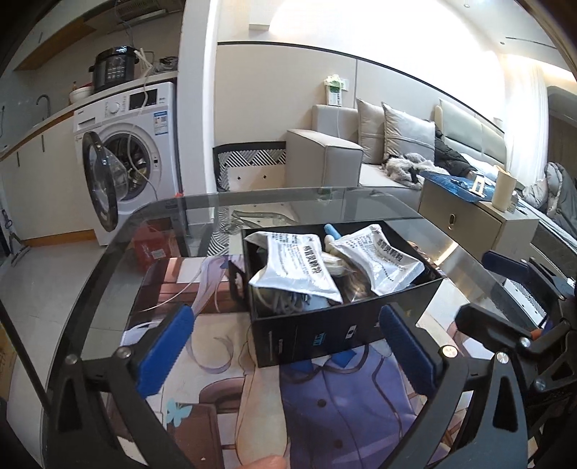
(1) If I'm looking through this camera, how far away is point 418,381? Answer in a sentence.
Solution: The depth is 63 mm.
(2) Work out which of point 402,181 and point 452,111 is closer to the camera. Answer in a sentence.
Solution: Point 402,181 is in front.
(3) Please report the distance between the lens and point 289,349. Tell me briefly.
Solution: Approximately 162 mm.
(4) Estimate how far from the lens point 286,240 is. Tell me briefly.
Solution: Depth: 192 mm.
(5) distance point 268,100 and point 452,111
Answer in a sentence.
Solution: I'd say 1747 mm.
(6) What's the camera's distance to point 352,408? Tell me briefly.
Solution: About 138 mm.
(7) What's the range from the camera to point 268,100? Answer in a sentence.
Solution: I'd say 1327 mm.
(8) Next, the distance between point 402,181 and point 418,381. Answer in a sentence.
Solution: The distance is about 1189 mm.
